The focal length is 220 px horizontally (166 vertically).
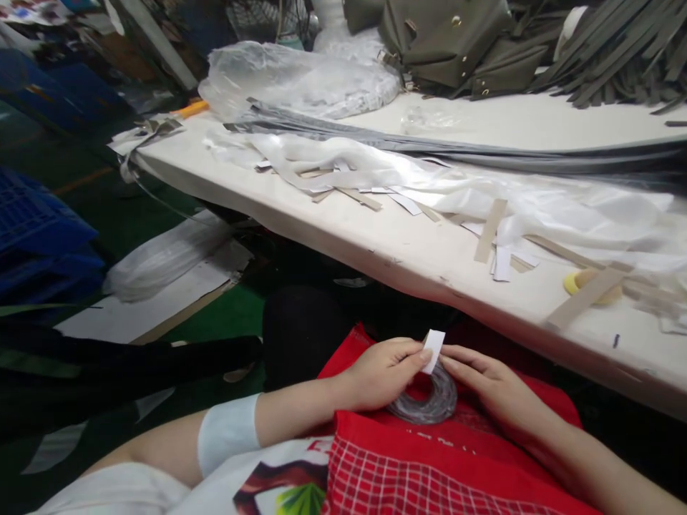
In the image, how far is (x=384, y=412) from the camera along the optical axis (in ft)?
0.814

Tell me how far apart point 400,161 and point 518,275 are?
35.6cm

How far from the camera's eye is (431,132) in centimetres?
53.8

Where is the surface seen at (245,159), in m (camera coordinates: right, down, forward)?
(-0.240, -0.325, 0.590)

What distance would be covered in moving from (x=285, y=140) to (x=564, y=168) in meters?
0.600

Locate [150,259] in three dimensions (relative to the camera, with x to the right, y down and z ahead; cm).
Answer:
(-97.0, 1.5, 125.4)

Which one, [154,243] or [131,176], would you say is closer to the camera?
[131,176]

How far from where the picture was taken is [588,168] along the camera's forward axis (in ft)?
1.235

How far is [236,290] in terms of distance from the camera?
1.211 m

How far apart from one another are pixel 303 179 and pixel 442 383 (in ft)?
1.657

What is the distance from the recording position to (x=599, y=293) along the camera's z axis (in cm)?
25.6

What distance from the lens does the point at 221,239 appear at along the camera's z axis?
138.1 cm

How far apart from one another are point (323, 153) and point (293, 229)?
0.221 m

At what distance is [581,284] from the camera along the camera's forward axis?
26.8cm

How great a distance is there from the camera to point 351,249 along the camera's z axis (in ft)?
1.376

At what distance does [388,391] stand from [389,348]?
54 mm

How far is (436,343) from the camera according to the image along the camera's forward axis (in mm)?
266

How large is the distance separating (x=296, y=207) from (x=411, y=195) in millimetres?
234

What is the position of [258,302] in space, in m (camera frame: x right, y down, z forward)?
(-0.404, 0.292, 1.144)
